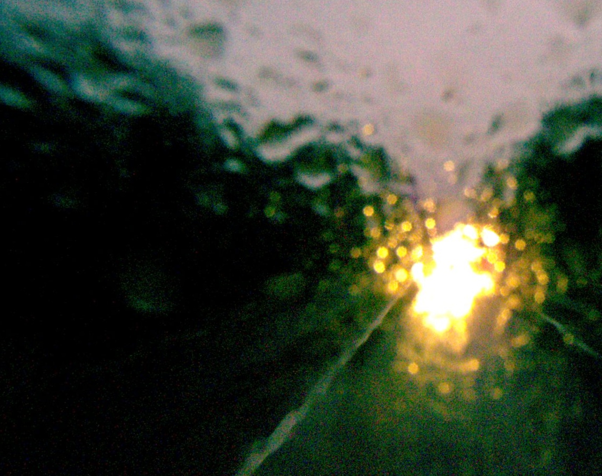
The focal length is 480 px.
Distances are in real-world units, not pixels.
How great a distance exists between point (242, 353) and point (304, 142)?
1035 inches

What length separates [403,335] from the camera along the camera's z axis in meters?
8.62

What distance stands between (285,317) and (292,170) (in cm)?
1669

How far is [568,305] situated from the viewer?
429 inches

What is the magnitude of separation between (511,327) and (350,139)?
166 feet

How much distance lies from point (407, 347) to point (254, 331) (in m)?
4.55

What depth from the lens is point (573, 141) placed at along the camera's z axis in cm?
3978

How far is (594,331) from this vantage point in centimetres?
759

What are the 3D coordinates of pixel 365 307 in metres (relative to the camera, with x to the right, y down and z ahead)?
(1.75, 1.95, 13.59)

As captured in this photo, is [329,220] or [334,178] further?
[329,220]

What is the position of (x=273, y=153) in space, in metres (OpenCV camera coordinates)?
(-1.61, -5.30, 32.03)

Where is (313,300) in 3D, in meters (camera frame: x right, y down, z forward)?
(0.39, 2.10, 16.78)

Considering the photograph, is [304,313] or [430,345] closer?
[430,345]

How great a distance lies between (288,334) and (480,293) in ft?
23.2

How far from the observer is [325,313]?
42.7 feet

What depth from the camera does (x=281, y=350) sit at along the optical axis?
350 inches

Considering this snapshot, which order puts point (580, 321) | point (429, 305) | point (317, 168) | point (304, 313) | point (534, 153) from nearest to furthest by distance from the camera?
point (580, 321) → point (429, 305) → point (304, 313) → point (317, 168) → point (534, 153)

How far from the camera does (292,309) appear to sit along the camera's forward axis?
1461 centimetres

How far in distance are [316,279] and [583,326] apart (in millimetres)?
26319

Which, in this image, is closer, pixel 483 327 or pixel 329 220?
pixel 483 327

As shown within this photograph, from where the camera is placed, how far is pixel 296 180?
28314 mm

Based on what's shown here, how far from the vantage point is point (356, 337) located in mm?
9045

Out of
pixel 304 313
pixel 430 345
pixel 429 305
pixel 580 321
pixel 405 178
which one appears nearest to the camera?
pixel 430 345
